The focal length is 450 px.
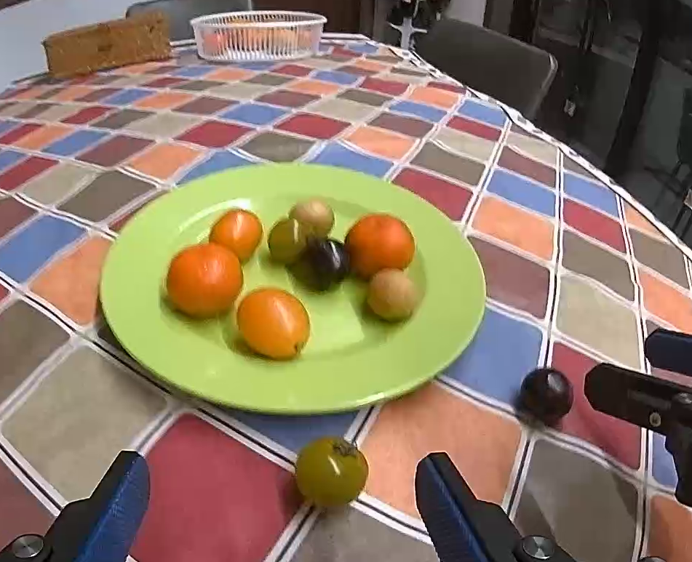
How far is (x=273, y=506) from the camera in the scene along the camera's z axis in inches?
6.15

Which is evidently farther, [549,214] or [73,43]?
[73,43]

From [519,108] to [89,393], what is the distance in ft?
2.196

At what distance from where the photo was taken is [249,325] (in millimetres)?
196

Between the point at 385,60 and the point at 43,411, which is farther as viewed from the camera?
the point at 385,60

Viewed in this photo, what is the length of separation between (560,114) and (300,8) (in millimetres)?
1395

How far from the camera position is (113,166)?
0.372 metres

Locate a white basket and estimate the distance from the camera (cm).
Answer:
[259,35], 71.6 cm

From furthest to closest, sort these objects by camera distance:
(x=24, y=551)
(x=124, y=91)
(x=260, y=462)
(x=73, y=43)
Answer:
(x=73, y=43), (x=124, y=91), (x=260, y=462), (x=24, y=551)

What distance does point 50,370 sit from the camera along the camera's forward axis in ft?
0.625

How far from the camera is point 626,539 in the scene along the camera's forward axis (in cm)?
15.3

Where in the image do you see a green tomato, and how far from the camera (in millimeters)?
(332, 472), 148 millimeters

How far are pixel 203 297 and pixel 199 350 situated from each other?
27 millimetres

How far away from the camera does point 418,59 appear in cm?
82.7

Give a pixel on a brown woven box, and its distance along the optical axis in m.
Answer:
(108, 43), 0.691 m

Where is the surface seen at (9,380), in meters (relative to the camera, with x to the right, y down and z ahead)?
(-0.174, 0.047, 0.181)

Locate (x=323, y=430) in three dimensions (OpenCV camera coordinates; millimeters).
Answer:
(-9, 64, 185)

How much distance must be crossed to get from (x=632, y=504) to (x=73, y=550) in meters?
0.230

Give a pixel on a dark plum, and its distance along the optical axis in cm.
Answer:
(546, 395), 19.3 cm

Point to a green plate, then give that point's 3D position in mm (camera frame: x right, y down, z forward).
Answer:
(172, 350), at (-78, 31, 190)

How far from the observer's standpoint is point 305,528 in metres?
0.151

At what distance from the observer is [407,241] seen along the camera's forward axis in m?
0.251
